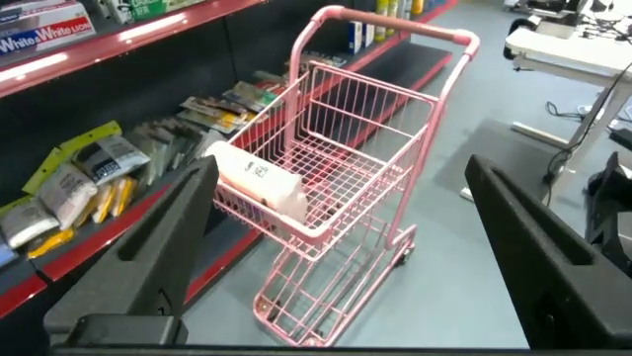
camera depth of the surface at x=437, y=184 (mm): 1631
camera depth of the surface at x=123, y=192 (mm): 881
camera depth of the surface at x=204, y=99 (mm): 1226
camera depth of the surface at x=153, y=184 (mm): 944
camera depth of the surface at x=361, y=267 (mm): 1281
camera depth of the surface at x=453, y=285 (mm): 1255
